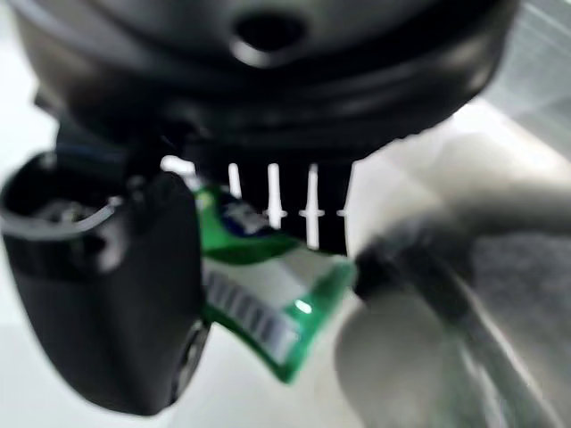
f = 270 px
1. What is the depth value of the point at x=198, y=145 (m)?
0.064 metres
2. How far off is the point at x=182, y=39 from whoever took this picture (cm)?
4.5 centimetres
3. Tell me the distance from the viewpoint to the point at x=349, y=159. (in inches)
3.4 inches
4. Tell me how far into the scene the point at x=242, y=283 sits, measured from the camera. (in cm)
9.3 centimetres
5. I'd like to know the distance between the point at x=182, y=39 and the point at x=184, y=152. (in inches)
1.1 inches
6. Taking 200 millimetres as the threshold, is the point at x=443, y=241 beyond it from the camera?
nope
